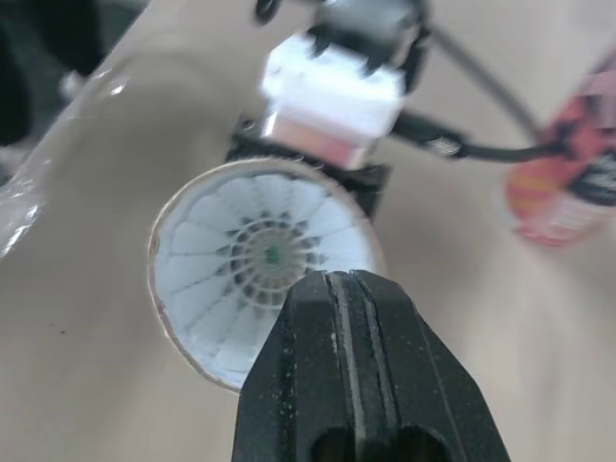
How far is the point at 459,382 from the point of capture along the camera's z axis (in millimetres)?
64

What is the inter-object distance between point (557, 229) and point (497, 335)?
0.076 meters

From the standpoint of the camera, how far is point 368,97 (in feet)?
0.516

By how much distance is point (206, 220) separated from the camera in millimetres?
145

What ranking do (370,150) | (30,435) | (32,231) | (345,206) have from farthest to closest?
(32,231) → (30,435) → (370,150) → (345,206)

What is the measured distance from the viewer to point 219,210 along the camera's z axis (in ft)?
0.475

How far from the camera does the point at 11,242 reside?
10.57 inches

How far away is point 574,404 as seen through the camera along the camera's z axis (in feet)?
0.879

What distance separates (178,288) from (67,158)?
0.687 ft

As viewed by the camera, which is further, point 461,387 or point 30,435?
point 30,435

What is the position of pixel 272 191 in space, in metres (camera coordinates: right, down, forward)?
(-0.011, -0.012, 0.142)

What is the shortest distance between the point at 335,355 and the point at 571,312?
0.291 meters

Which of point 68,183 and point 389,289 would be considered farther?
point 68,183

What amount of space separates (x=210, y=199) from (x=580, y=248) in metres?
0.288

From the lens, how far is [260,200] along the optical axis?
14.4 cm

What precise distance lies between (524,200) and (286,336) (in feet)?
0.853

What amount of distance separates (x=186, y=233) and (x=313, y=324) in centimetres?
8.5

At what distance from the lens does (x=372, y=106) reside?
0.158m

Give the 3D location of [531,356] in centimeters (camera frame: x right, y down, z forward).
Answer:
(13.6, 7.6, 27.9)

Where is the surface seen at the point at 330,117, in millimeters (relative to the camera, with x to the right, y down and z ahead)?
(8, -39, 160)

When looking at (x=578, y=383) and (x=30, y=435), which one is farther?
(x=578, y=383)

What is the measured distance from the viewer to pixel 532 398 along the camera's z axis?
26.6 cm

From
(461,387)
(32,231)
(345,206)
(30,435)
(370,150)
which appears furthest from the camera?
(32,231)
